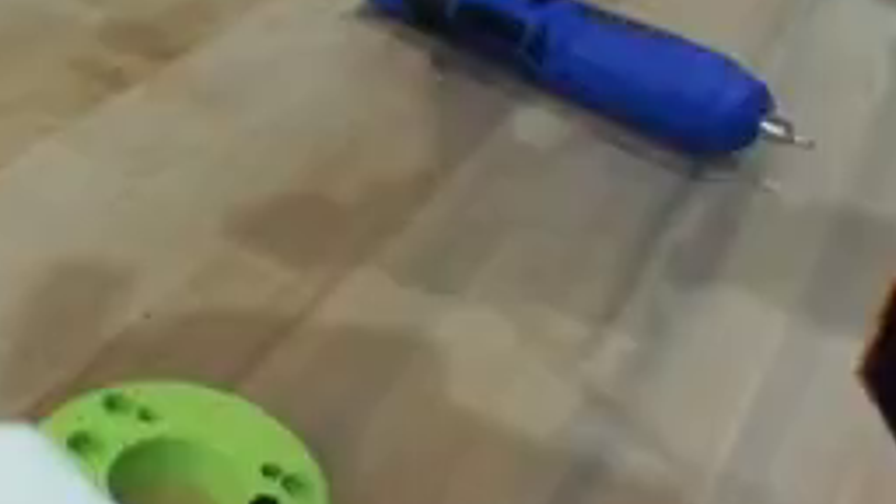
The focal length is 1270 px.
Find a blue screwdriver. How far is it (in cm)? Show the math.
Location: (621, 68)
Opposite edges: (567, 100), (602, 12)
Size in the image = sqrt((602 - 567)^2 + (100 - 12)^2) = 95 px
Actual size ≈ 4.3 cm
Depth = focal length * actual size / size in the image = 1270 * 4.3 / 95 = 57.5 cm
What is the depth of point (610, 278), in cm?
49.9
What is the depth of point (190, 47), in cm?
58.8
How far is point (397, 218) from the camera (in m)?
0.50
